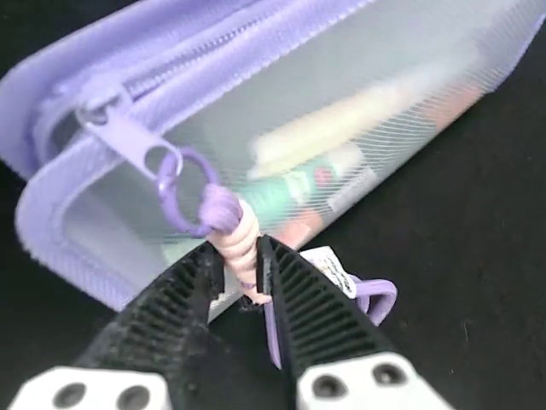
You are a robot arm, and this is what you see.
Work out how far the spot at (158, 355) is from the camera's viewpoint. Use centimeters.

about 8.7cm

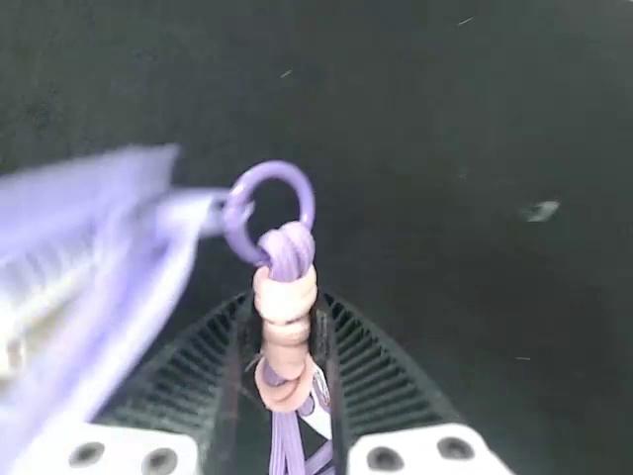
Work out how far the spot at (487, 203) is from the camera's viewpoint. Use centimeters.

about 27.6cm

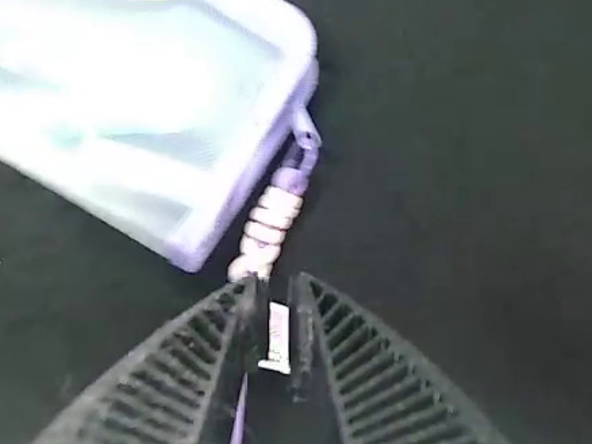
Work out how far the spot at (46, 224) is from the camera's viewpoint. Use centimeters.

about 28.3cm

